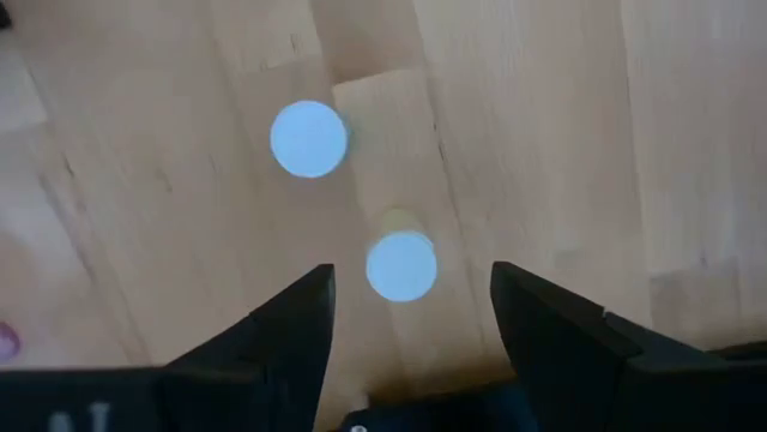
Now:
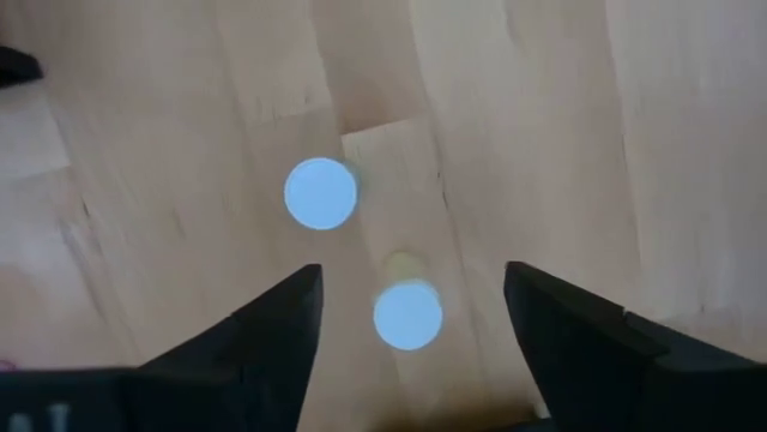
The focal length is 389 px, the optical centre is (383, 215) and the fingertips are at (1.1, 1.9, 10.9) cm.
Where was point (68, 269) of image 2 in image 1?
[56, 230]
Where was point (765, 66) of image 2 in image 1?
out of view
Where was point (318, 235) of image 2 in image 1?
[306, 184]
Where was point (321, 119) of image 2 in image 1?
[310, 68]
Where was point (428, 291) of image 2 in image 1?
[422, 240]
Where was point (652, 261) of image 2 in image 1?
[653, 215]
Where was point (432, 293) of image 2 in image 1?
[426, 242]
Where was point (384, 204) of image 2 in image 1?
[377, 156]
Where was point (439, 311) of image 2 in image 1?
[433, 260]
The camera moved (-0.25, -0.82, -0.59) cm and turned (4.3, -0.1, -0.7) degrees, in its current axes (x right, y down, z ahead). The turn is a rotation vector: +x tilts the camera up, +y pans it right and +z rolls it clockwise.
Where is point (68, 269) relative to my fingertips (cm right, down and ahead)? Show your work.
In image 1: (56, 230)
Lens distortion: small
Corrected for the turn = (56, 230) rotated by (-4.3, 0.1, 0.7) degrees = (55, 255)
Disparity in y = 255 - 269 = -14 px
Pixels from centre = 255 - 215 = 40 px
Depth = (focal length × move down - pixels from centre × move ahead) / disparity = (389 × (-0.82) - 40 × (-0.59)) / (-14) = (-318.98 - (-23.6)) / (-14) = -295.38 / (-14) = 21.1 cm
Right of the camera ≈ -17.4 cm
Down from the camera ≈ 3.0 cm
Offset = (right, down, depth) - fingertips = (-17.4, 3.0, 21.1) - (1.1, 1.9, 10.9) = (-18.5, 1.1, 10.2) cm
Between the fingers? no
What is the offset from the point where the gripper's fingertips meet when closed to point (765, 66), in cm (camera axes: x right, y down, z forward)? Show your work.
In image 1: out of view, so can't triangulate
Estimated depth ≈ 18.8 cm
Right of the camera ≈ 18.7 cm
Down from the camera ≈ -7.2 cm
Offset = (right, down, depth) - fingertips = (18.7, -7.2, 18.8) - (1.1, 1.9, 10.9) = (17.6, -9.1, 7.9) cm
Between the fingers? no
